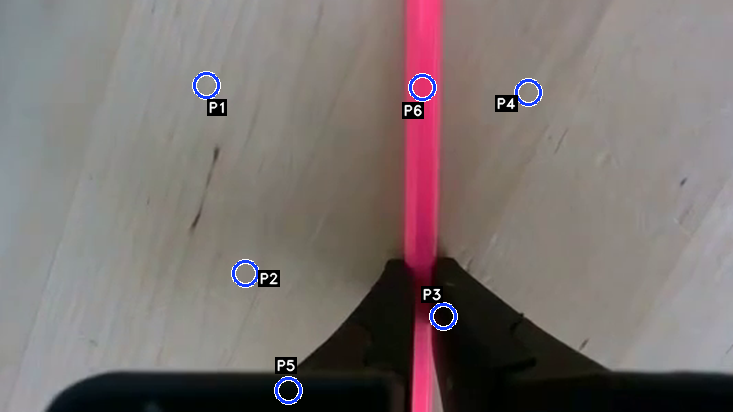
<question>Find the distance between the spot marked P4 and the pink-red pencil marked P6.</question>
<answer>1.8 cm</answer>
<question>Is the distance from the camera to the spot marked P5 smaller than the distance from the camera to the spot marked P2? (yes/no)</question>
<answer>yes</answer>
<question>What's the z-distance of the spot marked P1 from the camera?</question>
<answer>7.1 cm</answer>
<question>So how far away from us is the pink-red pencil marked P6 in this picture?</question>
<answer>7.3 cm</answer>
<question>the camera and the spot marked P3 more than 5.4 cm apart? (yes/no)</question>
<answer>yes</answer>
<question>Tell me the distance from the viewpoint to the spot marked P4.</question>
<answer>7.3 cm</answer>
